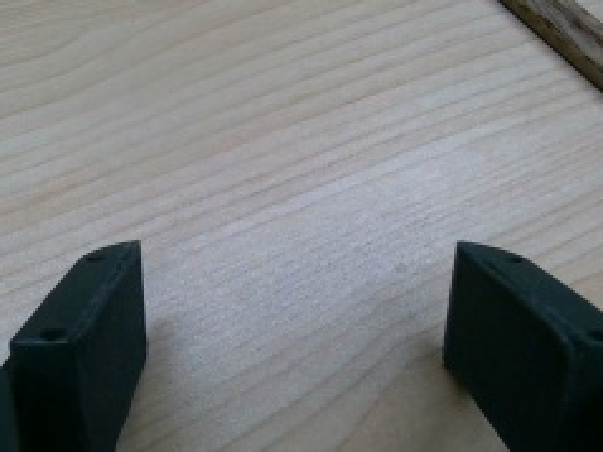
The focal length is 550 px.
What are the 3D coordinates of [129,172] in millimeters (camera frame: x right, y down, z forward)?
(-41, -13, 127)

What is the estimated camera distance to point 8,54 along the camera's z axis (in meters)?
0.146

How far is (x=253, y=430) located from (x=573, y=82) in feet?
0.409

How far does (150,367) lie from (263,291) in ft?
0.091

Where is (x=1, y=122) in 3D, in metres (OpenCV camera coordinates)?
(-0.076, -0.026, 0.132)

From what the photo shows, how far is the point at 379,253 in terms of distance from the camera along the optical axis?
121 millimetres

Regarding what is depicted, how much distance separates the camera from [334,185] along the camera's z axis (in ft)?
0.428

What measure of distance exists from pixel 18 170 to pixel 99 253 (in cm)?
5.6

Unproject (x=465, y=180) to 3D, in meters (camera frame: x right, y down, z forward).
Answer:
(0.038, -0.010, 0.134)

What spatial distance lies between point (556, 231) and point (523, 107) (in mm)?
38

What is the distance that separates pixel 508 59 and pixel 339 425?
112 mm

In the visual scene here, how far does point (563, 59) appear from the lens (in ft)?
0.527

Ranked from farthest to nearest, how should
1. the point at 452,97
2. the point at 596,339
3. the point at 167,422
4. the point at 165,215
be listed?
the point at 452,97 → the point at 165,215 → the point at 167,422 → the point at 596,339

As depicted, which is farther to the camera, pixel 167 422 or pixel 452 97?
pixel 452 97

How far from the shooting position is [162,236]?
0.389ft

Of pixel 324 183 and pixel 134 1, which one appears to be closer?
pixel 324 183

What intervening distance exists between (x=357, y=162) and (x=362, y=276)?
3.1cm

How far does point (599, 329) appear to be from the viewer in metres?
0.069

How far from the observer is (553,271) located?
0.124 m

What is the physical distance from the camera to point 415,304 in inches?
4.55

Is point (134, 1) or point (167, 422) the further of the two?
point (134, 1)

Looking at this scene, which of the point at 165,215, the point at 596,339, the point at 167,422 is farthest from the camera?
the point at 165,215

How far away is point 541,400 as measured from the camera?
71 mm
